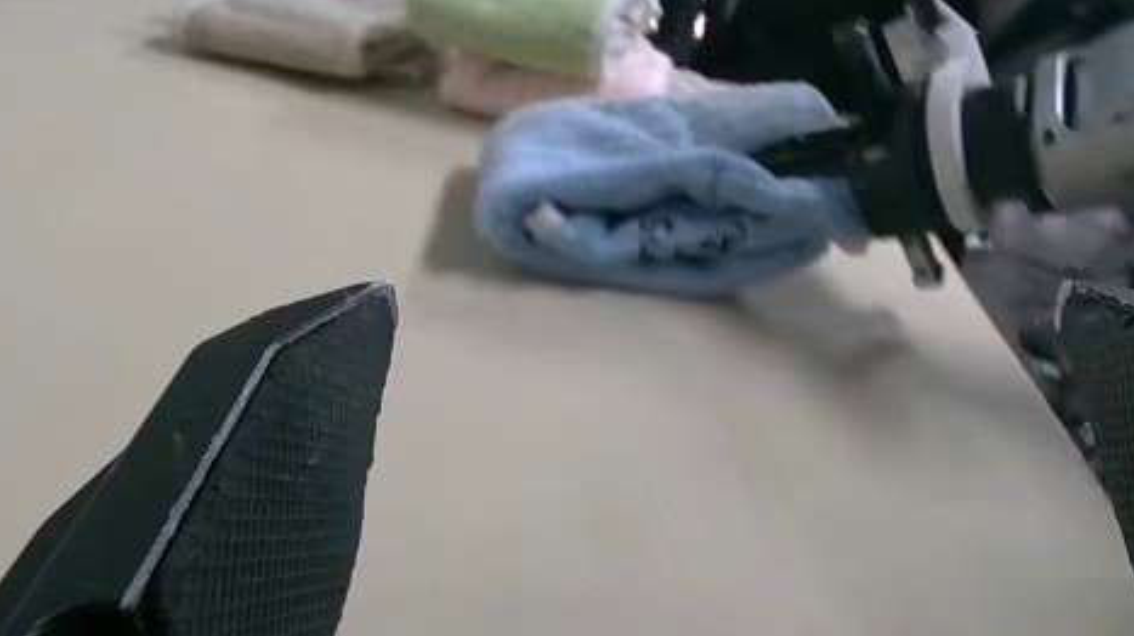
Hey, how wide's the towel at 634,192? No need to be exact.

0.15 meters

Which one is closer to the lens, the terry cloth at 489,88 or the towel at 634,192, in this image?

the towel

